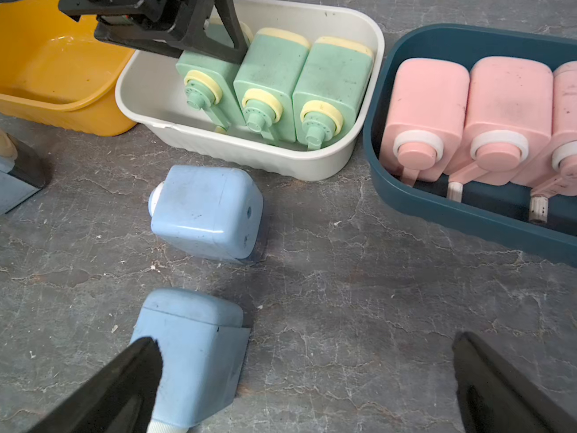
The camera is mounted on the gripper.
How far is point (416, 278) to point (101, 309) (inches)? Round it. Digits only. 11
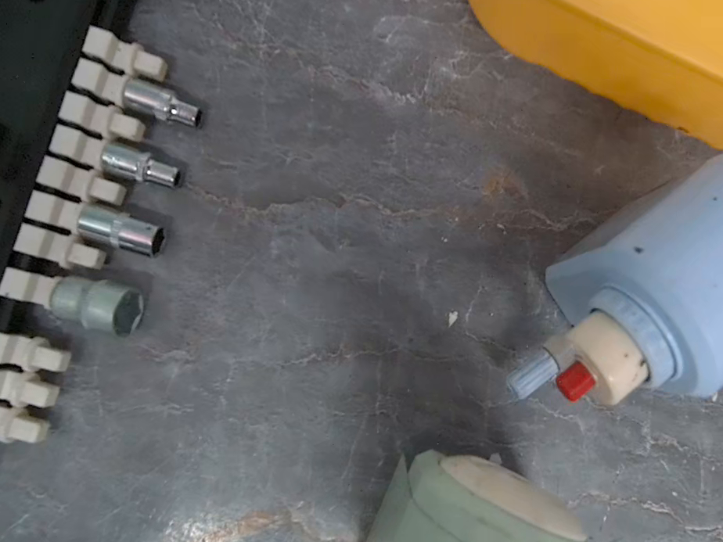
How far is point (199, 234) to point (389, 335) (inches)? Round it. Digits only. 3
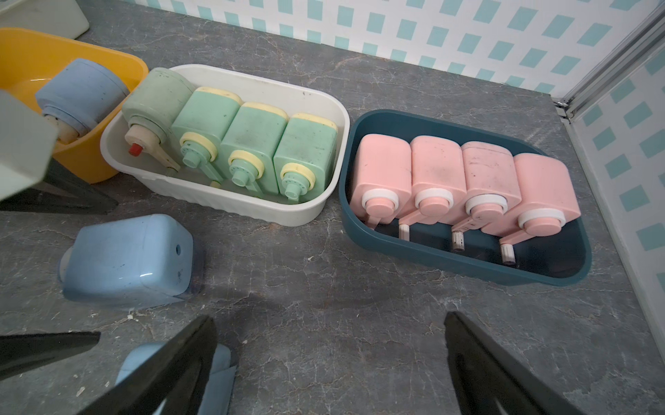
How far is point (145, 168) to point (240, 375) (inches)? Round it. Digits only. 9
